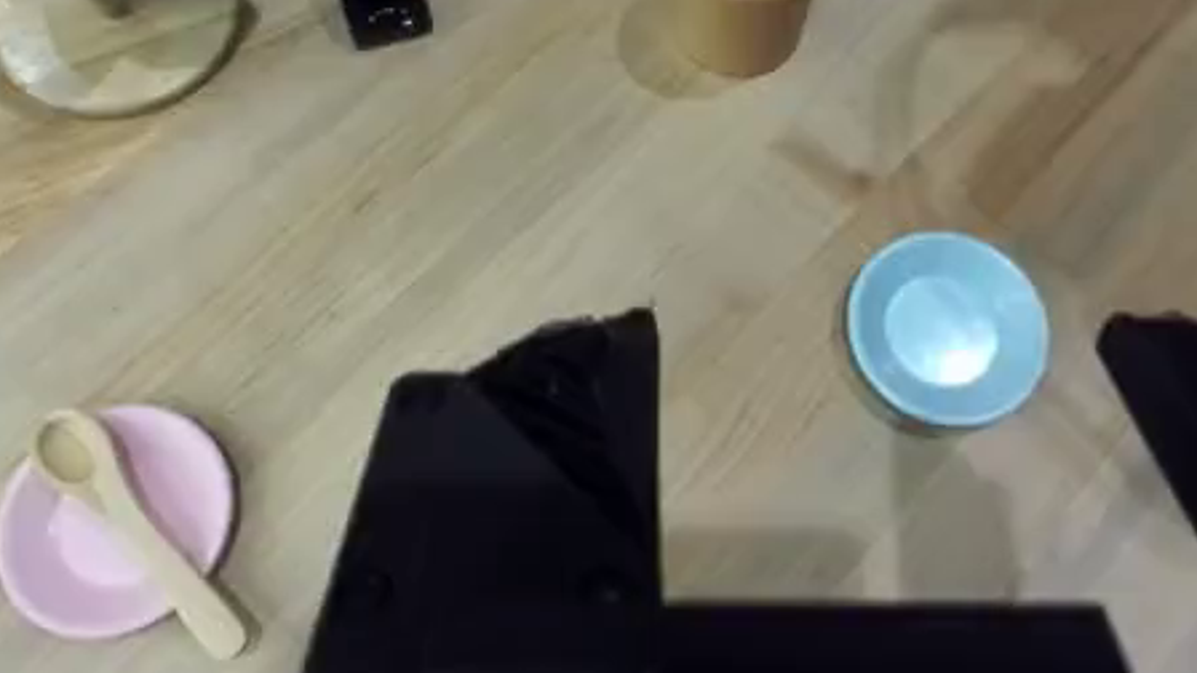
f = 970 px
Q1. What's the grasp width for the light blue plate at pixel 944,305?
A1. 8 centimetres

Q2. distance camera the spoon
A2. 34 centimetres

